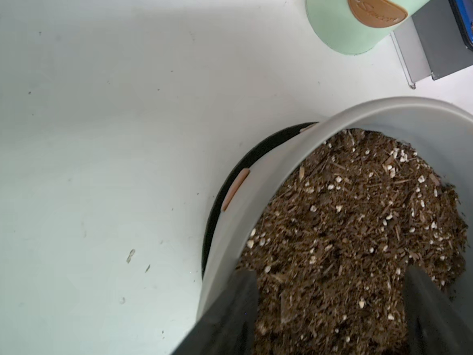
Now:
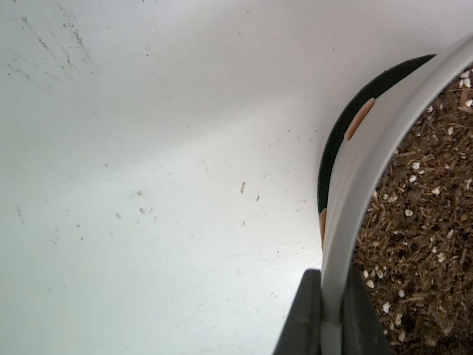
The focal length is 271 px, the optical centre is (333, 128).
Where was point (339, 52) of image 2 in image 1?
[259, 124]
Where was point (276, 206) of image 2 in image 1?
[170, 277]
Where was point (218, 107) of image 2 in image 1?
[116, 162]
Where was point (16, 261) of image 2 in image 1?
out of view
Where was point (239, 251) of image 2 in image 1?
[110, 337]
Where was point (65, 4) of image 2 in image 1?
out of view
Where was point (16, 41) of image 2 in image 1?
out of view
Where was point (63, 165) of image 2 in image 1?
out of view
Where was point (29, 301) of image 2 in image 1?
out of view
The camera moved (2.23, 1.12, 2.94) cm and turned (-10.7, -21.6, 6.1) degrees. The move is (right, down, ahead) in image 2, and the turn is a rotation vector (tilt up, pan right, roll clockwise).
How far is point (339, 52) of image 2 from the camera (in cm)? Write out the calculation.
Same point in image 1: (259, 124)
Lens distortion: small, but non-square pixels can throw off triangulation
Depth ≈ 24.9 cm
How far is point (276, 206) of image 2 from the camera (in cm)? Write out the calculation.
Same point in image 1: (170, 277)
Lens distortion: small, but non-square pixels can throw off triangulation
Depth ≈ 25.0 cm
